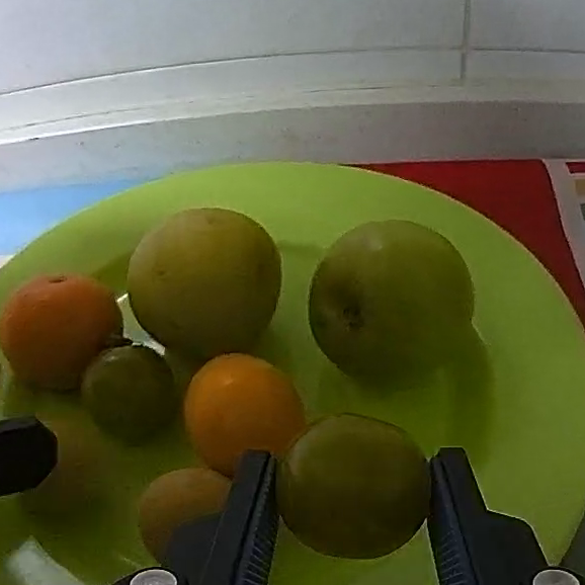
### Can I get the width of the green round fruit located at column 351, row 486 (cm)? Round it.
3 cm or so.

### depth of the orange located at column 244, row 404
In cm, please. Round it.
The orange located at column 244, row 404 sits about 16 cm away.

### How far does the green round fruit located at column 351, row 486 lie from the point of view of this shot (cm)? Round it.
11 cm or so.

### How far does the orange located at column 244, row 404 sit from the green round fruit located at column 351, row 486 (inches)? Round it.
Estimated: 2 in.

